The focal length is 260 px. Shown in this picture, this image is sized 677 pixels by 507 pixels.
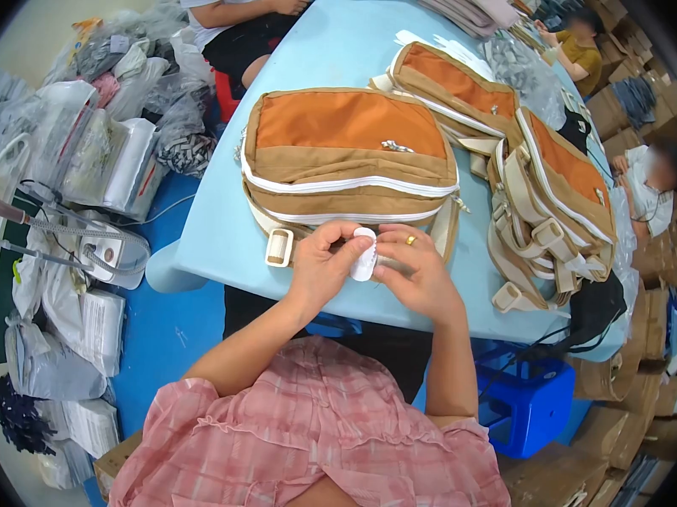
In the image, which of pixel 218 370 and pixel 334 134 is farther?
pixel 334 134

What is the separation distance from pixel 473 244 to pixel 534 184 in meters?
0.141

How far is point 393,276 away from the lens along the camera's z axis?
0.276 m

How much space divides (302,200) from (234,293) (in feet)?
1.262

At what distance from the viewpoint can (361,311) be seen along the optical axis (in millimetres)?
331

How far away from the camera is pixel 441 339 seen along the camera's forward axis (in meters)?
0.273

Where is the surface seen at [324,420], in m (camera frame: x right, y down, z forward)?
(-0.013, 0.166, 0.219)

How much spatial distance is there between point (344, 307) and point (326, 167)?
0.575ft

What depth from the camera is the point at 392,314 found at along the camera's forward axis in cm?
33.3

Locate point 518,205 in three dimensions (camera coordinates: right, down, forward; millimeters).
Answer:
(233, -63, 273)

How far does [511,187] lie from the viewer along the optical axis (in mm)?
279

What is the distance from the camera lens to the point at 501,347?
3.209 feet

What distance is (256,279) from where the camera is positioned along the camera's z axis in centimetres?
31.9

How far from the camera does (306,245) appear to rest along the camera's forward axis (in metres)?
0.262

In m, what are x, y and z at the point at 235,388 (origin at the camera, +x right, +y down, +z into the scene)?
(-0.121, 0.160, 0.260)

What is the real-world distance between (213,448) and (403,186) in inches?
13.91

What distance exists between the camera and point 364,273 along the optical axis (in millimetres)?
299

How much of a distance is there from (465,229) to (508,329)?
185 mm

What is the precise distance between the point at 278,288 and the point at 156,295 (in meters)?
0.970
